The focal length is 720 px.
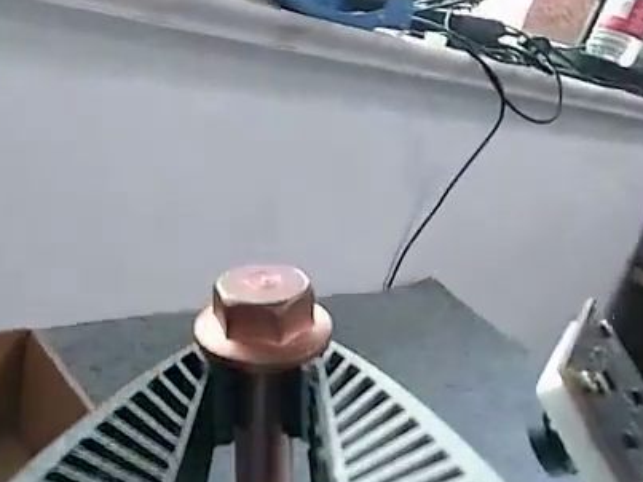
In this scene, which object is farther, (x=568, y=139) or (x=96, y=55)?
(x=568, y=139)

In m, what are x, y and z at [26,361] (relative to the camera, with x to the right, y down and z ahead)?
(-0.172, 0.071, 0.414)

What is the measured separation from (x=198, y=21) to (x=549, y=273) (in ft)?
2.284

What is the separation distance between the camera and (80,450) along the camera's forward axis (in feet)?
0.316

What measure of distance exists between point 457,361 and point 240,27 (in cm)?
37.9

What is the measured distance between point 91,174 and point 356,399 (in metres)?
0.464

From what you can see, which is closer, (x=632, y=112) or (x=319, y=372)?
(x=319, y=372)

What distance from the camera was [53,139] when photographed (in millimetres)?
495

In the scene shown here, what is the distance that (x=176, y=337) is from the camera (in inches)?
22.96

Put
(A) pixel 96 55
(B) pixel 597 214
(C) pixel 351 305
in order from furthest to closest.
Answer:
(B) pixel 597 214, (C) pixel 351 305, (A) pixel 96 55

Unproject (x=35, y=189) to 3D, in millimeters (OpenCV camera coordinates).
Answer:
(-203, -37, 502)

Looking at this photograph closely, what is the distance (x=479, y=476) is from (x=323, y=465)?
20 mm

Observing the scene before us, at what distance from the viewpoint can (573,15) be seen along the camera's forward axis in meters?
1.141

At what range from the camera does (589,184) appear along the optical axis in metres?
1.008

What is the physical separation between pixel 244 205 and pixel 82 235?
5.99 inches

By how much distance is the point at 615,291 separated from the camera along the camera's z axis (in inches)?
47.49

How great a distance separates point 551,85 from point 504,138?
0.277 feet

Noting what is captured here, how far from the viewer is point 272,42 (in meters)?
0.566

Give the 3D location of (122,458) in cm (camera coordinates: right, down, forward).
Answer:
(-2.7, 2.9, 9.6)

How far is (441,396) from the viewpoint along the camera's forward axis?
2.090 feet

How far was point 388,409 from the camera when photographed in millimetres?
100

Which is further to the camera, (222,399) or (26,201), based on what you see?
(26,201)

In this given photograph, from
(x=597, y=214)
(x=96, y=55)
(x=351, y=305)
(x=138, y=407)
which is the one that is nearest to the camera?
(x=138, y=407)
